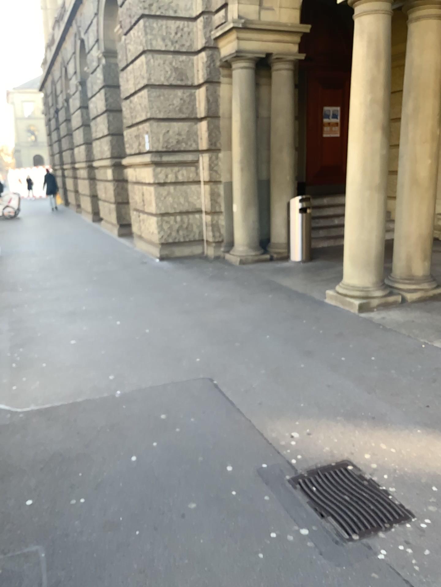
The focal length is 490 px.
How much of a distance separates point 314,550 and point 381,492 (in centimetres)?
56

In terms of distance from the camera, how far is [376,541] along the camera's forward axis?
216 cm

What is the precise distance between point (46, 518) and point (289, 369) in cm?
215

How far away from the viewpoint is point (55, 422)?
10.4ft

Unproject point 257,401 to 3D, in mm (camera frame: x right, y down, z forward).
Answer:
(261, 793, 3428)

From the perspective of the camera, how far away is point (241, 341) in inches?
178

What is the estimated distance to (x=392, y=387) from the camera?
138 inches

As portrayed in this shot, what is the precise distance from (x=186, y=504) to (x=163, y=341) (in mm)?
2261

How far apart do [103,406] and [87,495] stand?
3.12 ft

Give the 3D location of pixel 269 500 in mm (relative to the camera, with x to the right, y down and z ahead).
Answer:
(243, 1053, 2441)

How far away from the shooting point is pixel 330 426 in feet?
10.1

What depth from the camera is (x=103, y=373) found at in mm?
3891

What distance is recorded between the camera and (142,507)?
2377 mm

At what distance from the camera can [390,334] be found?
448 centimetres

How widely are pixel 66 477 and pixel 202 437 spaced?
801 millimetres

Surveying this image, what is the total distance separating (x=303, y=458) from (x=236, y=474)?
41 cm

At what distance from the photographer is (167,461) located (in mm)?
2746

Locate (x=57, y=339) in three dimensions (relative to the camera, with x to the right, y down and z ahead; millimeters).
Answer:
(-1510, 488, 4605)
